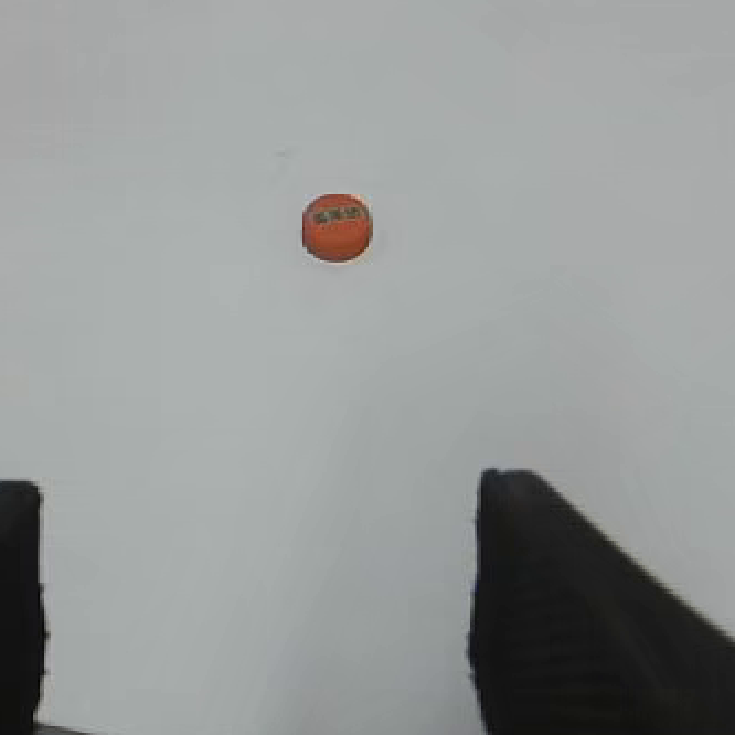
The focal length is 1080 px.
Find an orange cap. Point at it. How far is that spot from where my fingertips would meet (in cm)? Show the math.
Where the fingertips would meet: at (261, 559), depth ≈ 12.1 cm
Orange cap: at (338, 228), depth ≈ 43.9 cm
Forward = object depth − fingertip depth = 43.9 − 12.1 = 31.8 cm
Right of the fingertips ≈ 2.8 cm
Down from the fingertips ≈ -6.8 cm
Straight-line distance = √(forward² + right² + down²) = √(31.8² + 2.8² + (-6.8)²) = 32.6 cm
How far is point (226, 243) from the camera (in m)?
0.451
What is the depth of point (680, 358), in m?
0.416
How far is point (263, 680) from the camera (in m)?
0.343
